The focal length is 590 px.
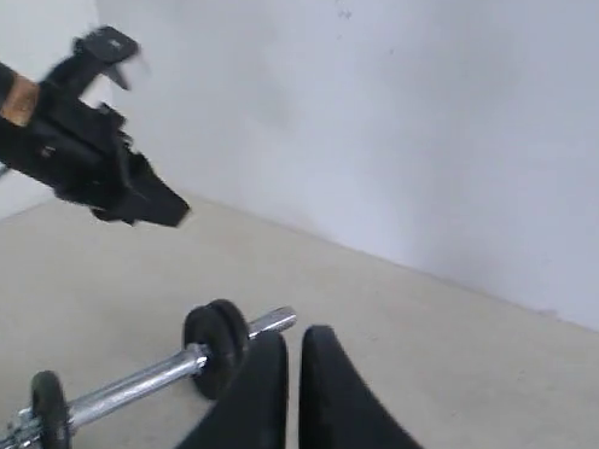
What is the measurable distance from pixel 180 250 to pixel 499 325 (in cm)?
46.8

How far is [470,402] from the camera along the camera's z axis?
600 millimetres

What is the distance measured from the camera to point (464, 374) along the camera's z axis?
25.04 inches

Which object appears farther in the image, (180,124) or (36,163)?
(180,124)

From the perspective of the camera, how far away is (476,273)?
0.745 m

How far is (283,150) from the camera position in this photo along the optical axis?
0.856m

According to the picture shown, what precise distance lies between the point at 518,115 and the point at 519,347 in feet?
0.841

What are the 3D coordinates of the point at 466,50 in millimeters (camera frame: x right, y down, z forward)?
(176, -184, 628)

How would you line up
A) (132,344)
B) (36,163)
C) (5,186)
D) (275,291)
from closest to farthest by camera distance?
1. (36,163)
2. (132,344)
3. (275,291)
4. (5,186)

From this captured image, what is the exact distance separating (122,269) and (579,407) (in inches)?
23.77

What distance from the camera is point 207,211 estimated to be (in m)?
1.030

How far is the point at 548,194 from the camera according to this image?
0.642 meters

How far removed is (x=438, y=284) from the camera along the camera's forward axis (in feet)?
2.603

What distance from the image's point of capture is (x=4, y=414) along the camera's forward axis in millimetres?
613

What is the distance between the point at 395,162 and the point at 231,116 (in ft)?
0.925

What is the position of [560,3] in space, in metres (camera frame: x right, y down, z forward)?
(0.242, -0.205, 0.553)

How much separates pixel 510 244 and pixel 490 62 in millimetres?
212

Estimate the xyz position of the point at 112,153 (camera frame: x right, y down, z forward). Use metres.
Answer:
(-0.152, -0.058, 0.483)

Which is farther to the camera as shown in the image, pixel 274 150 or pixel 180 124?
pixel 180 124

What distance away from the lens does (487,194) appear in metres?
0.687

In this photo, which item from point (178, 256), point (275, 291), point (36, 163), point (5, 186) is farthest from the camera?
point (5, 186)

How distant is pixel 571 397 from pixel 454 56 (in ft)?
1.210

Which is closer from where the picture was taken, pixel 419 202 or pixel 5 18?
pixel 419 202
